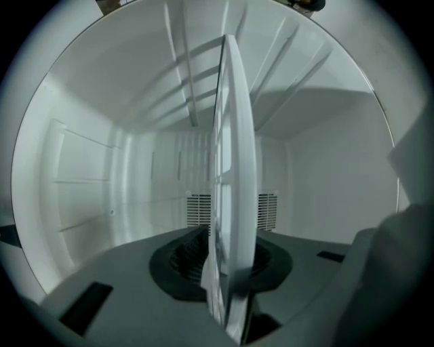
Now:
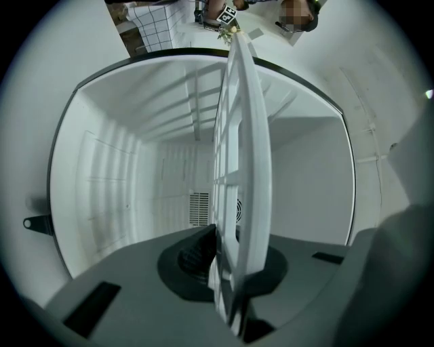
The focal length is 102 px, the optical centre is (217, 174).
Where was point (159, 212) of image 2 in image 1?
[150, 219]
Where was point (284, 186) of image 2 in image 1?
[307, 183]
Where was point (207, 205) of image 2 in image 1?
[209, 210]
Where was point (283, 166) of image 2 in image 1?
[305, 157]
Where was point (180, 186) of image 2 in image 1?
[174, 187]
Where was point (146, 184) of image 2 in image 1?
[133, 185]
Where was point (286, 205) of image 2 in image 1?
[310, 207]
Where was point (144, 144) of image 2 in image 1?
[130, 136]
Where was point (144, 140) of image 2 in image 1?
[129, 131]
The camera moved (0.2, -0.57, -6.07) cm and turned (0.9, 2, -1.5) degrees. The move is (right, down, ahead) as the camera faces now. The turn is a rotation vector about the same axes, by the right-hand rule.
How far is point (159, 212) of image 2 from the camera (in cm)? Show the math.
Same point in image 1: (150, 219)
Lens distortion: too large to triangulate
Estimated depth ≈ 23.6 cm
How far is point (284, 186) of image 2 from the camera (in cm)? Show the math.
Same point in image 1: (307, 183)
Lens distortion: too large to triangulate
Estimated depth ≈ 23.0 cm
